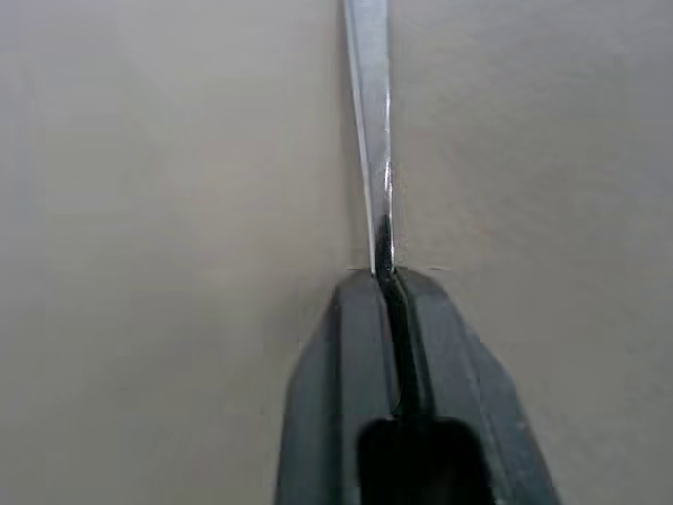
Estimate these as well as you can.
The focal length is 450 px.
What's the camera's distance to the surface at (474, 27)? Reply in plain English.
4.4 in from the camera.

Compared with the surface at (424, 501), is the surface at (201, 320) closer to the camera?
No

From the camera, how far is the surface at (531, 180)? Reply in plain English.
I'd estimate 4.1 in.

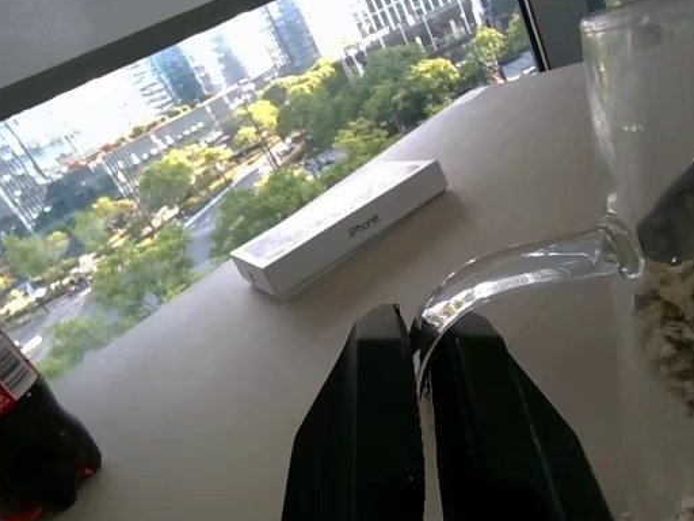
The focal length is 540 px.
What's the camera's distance to the surface at (292, 223)? Reply in plain English.
18.8 in from the camera.

Compared with the surface at (485, 419), is the surface at (289, 234) closer to the camera?
No

From the camera, how far is the surface at (433, 234)? Reply in plain English.
I'd estimate 15.2 in.

